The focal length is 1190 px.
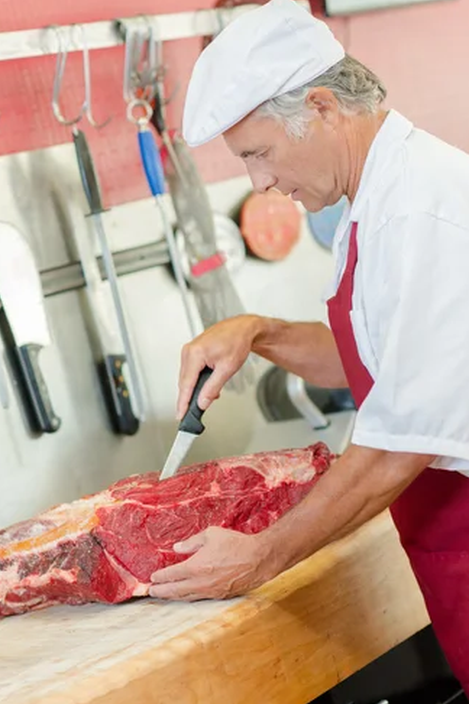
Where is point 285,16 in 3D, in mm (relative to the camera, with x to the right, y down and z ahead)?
(78, -507, 1795)

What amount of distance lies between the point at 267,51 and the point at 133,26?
79cm

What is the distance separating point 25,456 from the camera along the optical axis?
2.38 m

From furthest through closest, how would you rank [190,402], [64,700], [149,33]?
[149,33]
[190,402]
[64,700]

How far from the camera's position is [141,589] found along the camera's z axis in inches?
74.8

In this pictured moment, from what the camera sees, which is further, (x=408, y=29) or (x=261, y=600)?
(x=408, y=29)

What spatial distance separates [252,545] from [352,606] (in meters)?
0.28

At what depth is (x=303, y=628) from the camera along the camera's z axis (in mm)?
1831

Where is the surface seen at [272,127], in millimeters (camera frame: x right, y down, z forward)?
(57, -334, 1770)

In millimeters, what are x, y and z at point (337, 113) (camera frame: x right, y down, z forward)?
(156, -359, 1791)

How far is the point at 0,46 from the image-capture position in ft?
7.37

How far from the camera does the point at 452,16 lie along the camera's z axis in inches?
140

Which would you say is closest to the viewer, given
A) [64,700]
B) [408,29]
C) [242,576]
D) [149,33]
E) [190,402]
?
[64,700]

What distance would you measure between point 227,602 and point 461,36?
2350 mm

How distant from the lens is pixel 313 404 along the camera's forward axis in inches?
109

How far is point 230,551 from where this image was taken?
177cm

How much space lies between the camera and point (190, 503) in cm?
198

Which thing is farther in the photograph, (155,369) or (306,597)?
(155,369)

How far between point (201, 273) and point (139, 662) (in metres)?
1.21

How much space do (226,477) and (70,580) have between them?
0.33 metres

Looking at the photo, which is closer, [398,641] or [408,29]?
[398,641]

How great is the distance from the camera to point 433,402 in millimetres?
1651

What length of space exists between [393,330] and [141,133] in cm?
105
